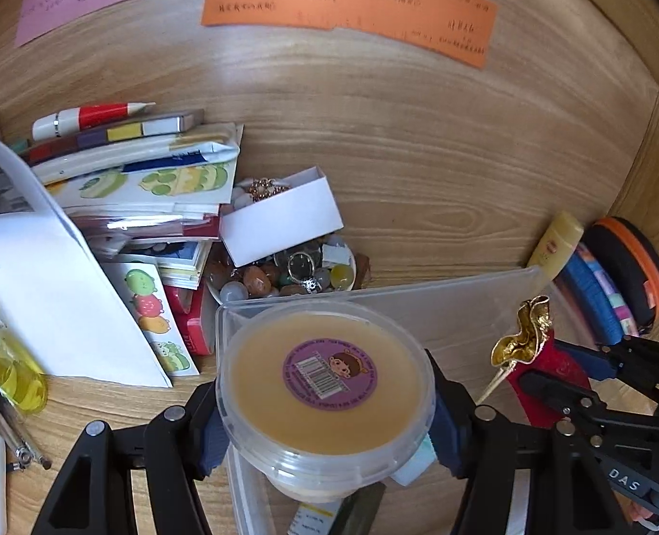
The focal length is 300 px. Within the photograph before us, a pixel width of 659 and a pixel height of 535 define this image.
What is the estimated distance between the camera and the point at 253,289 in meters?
0.18

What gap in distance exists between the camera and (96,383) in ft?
0.53

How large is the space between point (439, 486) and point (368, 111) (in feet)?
0.88

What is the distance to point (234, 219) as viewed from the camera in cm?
16.3

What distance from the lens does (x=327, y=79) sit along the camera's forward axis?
17.4cm

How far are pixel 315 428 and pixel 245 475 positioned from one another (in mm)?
57

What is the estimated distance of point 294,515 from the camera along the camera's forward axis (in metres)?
0.13

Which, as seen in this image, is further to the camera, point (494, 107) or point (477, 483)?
point (494, 107)

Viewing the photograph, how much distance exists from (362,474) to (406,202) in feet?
0.76

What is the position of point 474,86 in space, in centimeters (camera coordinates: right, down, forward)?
(11.5, -14.6, 18.2)

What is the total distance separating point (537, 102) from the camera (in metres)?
0.19

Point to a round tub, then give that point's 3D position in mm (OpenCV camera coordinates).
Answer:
[326, 386], at (-1, 35, 81)

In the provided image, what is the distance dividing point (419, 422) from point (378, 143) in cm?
19.9

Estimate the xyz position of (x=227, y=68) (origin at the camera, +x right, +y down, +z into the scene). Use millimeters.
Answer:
(-68, -135, 157)

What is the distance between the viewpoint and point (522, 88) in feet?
0.59

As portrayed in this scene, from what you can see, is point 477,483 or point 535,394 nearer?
point 477,483

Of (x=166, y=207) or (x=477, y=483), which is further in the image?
(x=166, y=207)

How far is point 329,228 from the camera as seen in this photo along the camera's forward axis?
0.17 m
